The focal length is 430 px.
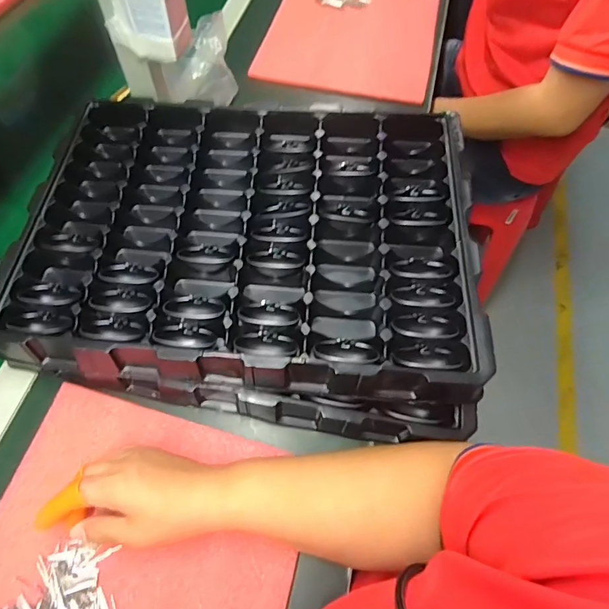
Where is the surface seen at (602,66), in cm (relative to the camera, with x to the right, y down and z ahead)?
(36.2, -29.2, 54.9)

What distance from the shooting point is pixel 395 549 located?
33.2 centimetres

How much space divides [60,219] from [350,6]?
0.641m

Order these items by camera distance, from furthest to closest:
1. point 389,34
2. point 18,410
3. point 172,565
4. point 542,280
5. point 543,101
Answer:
point 542,280
point 389,34
point 543,101
point 18,410
point 172,565

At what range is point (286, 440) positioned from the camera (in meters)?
0.410

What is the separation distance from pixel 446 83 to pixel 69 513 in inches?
37.74

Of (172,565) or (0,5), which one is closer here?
(172,565)

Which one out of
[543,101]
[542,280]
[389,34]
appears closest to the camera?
[543,101]

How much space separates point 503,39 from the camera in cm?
72.9

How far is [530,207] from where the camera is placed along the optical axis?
0.964 metres

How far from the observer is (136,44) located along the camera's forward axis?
47.3 cm

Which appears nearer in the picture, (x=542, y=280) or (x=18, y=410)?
(x=18, y=410)

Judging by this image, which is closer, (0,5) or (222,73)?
(222,73)

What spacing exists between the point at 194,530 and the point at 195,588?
64 mm

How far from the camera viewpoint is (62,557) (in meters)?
0.345

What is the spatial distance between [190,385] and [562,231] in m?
1.457

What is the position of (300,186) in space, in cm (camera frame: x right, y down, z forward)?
(-0.6, -13.5, 48.9)

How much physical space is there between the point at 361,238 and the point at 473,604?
34.2 centimetres

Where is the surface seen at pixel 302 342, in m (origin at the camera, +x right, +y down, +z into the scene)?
(-0.003, 0.035, 0.392)

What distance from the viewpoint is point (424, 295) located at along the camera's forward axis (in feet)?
1.408

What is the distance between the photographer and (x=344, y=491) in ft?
1.106

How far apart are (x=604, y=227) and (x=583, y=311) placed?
0.976ft

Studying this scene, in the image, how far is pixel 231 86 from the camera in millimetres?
588
